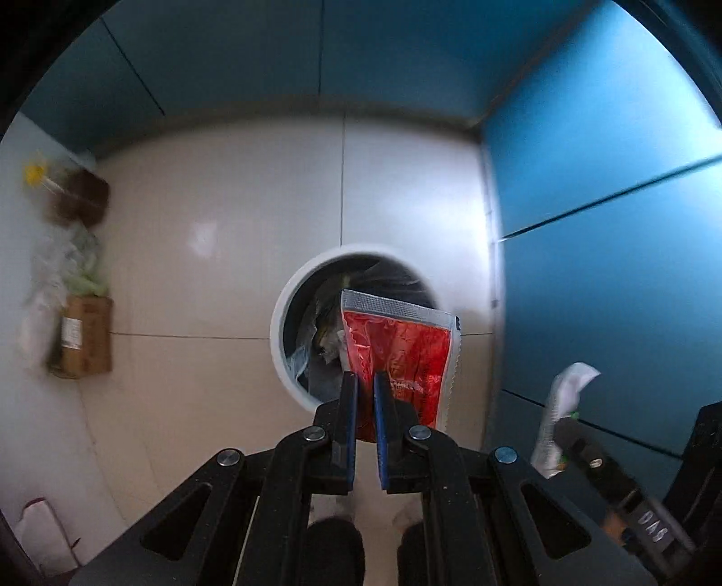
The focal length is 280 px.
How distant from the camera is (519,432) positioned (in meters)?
0.482

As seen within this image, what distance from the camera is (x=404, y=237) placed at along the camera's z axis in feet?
2.124

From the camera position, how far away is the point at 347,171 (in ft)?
2.057

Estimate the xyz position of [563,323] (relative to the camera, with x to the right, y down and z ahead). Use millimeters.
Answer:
(348, 30, 389)

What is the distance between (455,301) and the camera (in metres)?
0.666

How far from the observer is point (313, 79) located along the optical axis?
447mm

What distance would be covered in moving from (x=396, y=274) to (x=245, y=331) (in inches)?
15.10

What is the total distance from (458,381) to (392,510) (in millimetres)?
432

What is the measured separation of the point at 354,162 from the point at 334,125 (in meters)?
0.133

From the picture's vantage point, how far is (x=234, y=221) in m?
0.586

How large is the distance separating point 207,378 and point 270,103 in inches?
27.42

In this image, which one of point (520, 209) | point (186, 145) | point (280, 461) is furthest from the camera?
point (186, 145)

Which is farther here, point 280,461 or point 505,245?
point 505,245

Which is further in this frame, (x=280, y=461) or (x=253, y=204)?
(x=253, y=204)

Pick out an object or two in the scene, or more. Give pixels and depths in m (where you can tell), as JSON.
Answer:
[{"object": "wall", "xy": [22, 248]}, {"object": "bin", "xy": [281, 315], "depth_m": 0.343}, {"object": "white packet", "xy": [552, 412]}]

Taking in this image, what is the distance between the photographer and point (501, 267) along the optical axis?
0.586m

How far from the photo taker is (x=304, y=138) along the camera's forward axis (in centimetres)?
60.9

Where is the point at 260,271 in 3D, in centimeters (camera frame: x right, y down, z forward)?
(-23.7, -8.1, 59.6)
